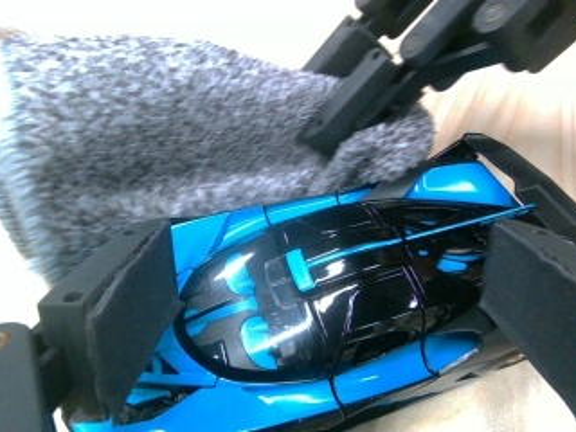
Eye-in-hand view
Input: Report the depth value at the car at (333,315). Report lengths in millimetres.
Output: 96
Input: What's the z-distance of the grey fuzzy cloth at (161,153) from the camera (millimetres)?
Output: 118
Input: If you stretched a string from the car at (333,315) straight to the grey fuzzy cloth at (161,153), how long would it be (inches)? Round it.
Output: 3
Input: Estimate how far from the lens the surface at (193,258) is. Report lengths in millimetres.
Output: 112
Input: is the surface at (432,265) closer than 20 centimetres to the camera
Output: Yes
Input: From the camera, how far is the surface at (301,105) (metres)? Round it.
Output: 0.13
